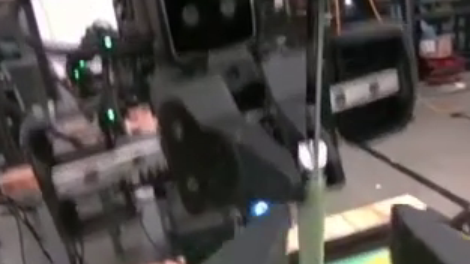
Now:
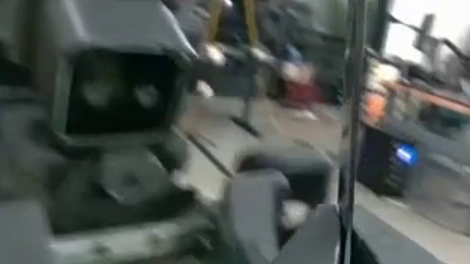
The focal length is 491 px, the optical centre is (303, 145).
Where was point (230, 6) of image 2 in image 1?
[350, 4]
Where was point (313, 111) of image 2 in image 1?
[461, 81]
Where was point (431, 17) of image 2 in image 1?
out of view
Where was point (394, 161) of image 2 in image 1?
out of view
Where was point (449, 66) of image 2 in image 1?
out of view
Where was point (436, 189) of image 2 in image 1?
out of view
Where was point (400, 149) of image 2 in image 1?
out of view
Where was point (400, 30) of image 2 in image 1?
out of view
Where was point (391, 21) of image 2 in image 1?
out of view
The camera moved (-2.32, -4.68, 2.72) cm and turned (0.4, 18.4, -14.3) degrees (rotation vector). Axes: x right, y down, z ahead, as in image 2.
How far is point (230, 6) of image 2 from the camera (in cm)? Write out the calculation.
Match in image 1: (350, 4)
Lens distortion: small
Without the rotation = (350, 4) rotated by (-0.4, -18.4, 14.3) degrees = (226, 3)
Shift in x = 226 − 230 = -4 px, too small to triangulate
Depth by eye ≈ 522.9 cm
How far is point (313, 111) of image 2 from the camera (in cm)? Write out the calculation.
Match in image 1: (461, 81)
Lens distortion: small
Without the rotation = (461, 81) rotated by (-0.4, -18.4, 14.3) degrees = (309, 108)
Shift in x = 309 − 313 = -4 px, too small to triangulate
Depth by eye ≈ 609.2 cm
